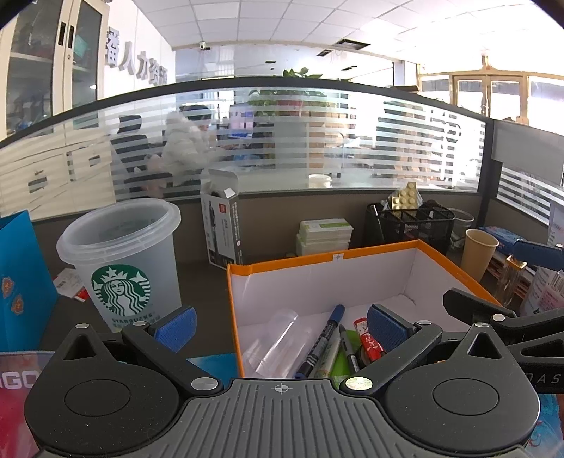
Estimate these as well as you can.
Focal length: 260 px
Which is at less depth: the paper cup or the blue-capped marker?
Measured from the camera, the closer of the paper cup and the blue-capped marker is the blue-capped marker.
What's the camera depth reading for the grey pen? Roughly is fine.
The grey pen lies at roughly 28 centimetres from the camera.
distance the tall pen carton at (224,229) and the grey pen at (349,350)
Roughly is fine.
distance from the tall pen carton to the grey pen is roughly 28 centimetres
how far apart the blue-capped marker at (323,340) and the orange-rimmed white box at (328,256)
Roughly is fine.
From the blue-capped marker to the orange-rimmed white box it is 11 centimetres.
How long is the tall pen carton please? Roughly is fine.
The estimated length of the tall pen carton is 18 centimetres.
